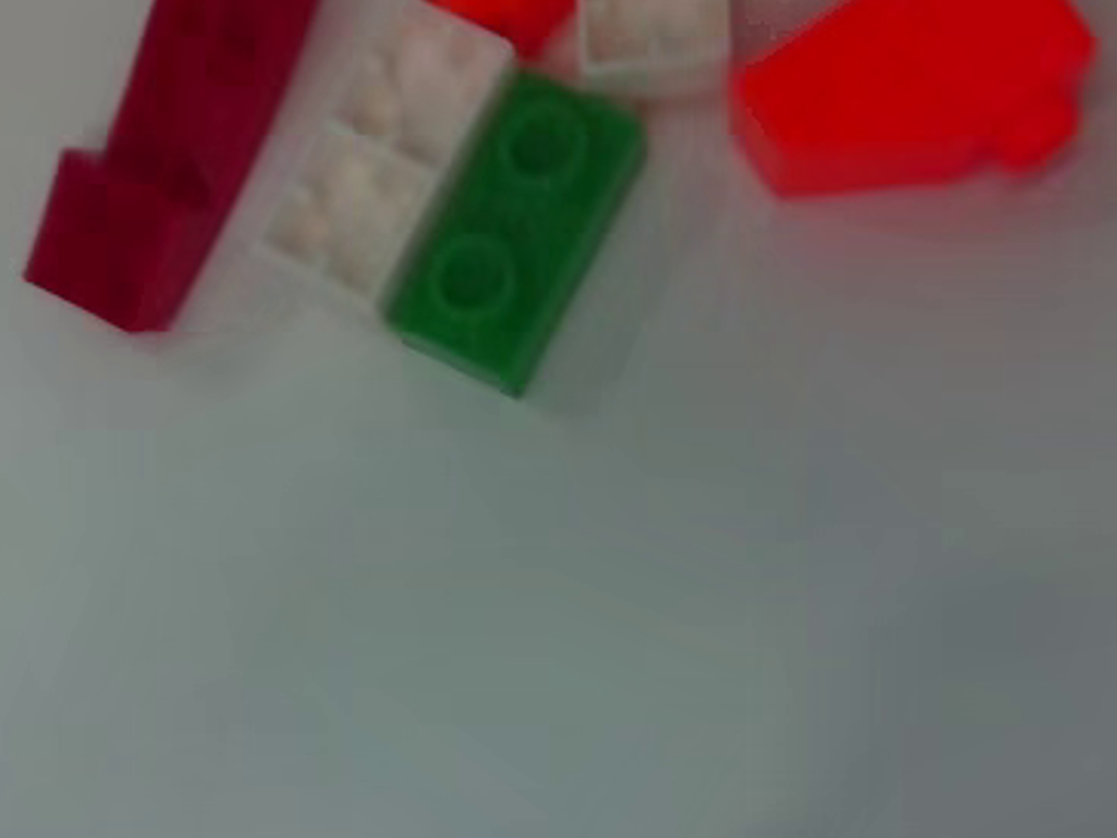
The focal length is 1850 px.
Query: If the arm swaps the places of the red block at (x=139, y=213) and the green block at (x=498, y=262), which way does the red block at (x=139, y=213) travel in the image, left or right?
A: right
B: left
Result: A
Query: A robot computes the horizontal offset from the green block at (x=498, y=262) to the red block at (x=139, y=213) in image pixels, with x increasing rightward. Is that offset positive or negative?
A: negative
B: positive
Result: A
